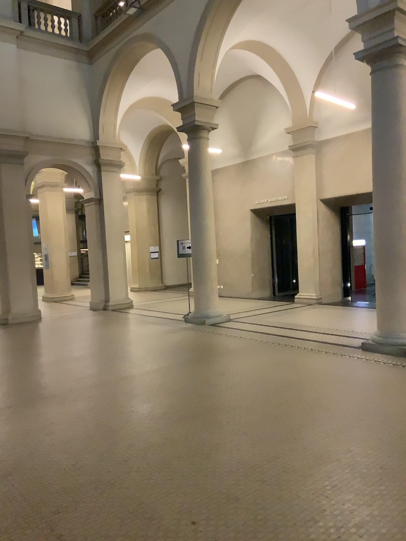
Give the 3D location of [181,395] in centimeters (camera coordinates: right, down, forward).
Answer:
(-21, 138, 475)

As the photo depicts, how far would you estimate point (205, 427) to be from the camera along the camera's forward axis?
12.8ft

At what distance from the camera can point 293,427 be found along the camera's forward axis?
381 centimetres

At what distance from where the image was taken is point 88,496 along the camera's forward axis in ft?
9.48

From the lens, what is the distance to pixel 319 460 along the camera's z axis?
3.21 m

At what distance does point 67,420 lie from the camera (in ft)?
13.6

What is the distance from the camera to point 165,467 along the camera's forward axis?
3.22 meters

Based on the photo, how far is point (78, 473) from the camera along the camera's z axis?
3.19 m

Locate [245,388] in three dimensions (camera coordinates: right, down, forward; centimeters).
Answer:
(46, 134, 483)

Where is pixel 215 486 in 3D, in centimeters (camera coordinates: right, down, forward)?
(9, 146, 295)

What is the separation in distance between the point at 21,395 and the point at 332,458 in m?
3.33

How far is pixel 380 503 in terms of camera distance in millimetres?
2678

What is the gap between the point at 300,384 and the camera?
486 cm

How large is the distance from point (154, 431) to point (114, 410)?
692 mm
